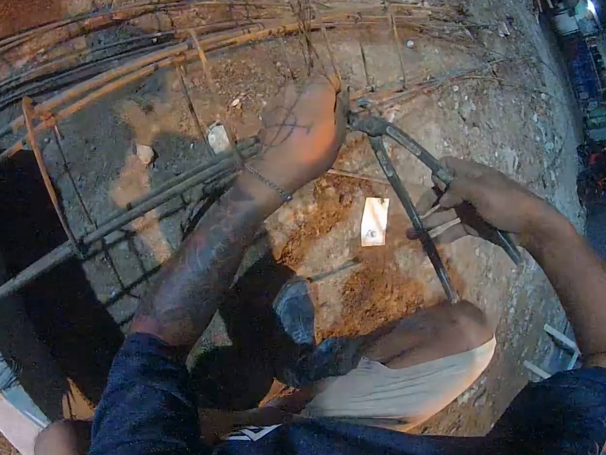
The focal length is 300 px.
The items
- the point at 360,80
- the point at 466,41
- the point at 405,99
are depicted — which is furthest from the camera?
the point at 466,41

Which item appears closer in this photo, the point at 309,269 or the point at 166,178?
the point at 166,178

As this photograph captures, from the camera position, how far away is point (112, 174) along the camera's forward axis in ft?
1.436

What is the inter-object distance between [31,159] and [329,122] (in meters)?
0.699

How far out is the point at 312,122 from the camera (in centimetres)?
23.9

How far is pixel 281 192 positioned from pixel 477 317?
0.299 meters

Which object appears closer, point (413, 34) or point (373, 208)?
point (373, 208)

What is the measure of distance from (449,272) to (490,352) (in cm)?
65.8

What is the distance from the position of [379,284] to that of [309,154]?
0.583 metres

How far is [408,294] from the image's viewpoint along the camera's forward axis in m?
0.805

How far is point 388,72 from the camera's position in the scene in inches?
30.30

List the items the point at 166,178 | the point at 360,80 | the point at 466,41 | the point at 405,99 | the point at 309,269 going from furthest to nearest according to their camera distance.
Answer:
the point at 466,41 → the point at 405,99 → the point at 360,80 → the point at 309,269 → the point at 166,178

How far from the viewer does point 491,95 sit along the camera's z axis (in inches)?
47.07

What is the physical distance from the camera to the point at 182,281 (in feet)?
0.806

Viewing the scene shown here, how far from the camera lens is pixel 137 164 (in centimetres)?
45.4

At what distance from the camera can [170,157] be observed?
0.489 meters

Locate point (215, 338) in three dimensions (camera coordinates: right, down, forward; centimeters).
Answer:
(-16.2, 21.7, 52.9)

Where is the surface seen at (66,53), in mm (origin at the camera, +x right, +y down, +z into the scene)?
(-440, -322, 358)

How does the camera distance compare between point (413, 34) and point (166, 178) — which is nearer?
point (166, 178)

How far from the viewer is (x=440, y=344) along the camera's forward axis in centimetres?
33.0

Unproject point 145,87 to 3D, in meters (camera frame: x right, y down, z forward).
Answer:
(-0.289, -0.258, 0.454)

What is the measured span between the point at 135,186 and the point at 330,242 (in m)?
0.423

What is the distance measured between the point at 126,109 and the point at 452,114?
1023mm
